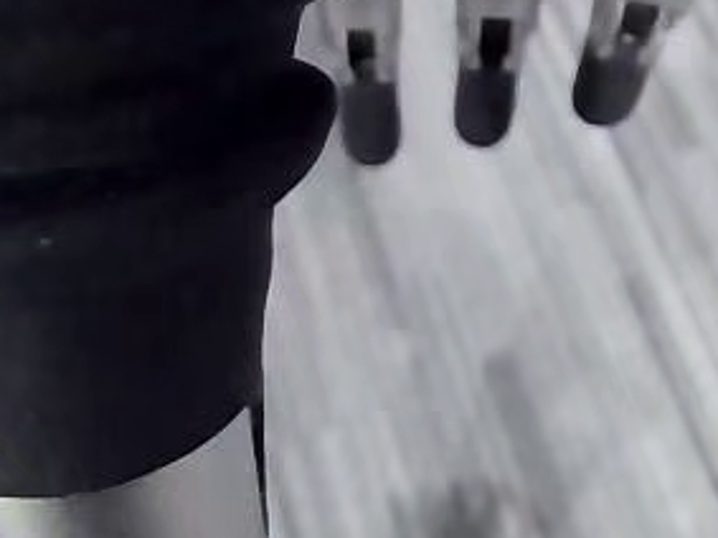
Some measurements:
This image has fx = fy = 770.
- what depth is point x=704, y=313 at
- It's about 57.2 centimeters away.
- Estimate the distance that separates point x=366, y=397 and point x=313, y=247.
- Just about 14.7 centimeters.
- In the actual world, point x=584, y=369 is how far from point x=496, y=354?
- About 7.2 centimeters, straight-line.
- How far off is point x=638, y=133 from point x=704, y=313?
- That's roughly 16.3 centimeters.
- distance from camera to point x=313, y=247?
- Roughly 70.2 centimeters.
- Give me the range from the camera to point x=569, y=280.
- Maybe 61.2 centimeters.
- Need depth of point x=496, y=354 from the camera.
- About 61.6 centimeters from the camera.
